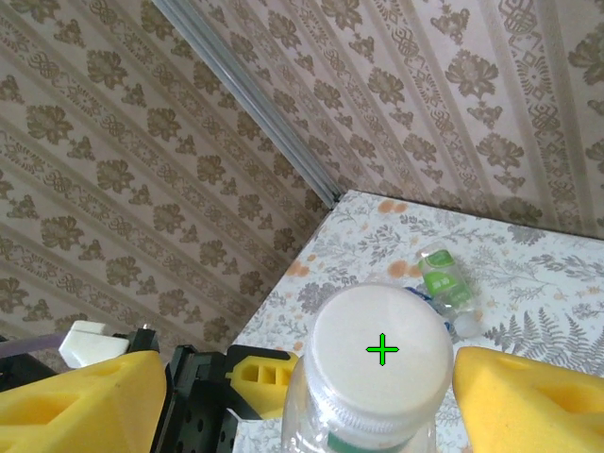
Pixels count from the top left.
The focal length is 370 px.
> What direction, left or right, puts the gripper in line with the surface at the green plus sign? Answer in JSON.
{"result": "right"}
